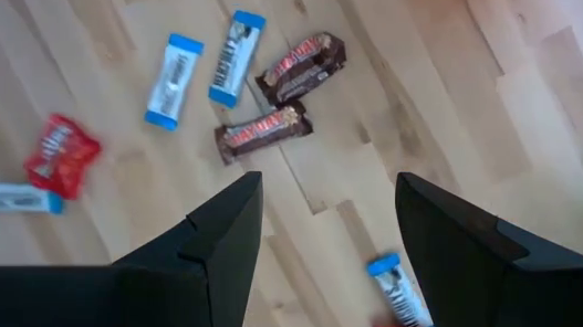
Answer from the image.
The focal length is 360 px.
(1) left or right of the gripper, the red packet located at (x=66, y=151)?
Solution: left
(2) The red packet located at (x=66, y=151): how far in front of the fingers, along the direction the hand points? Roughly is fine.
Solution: roughly 9 inches
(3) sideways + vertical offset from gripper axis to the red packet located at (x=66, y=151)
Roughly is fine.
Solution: left 10 inches / down 4 inches
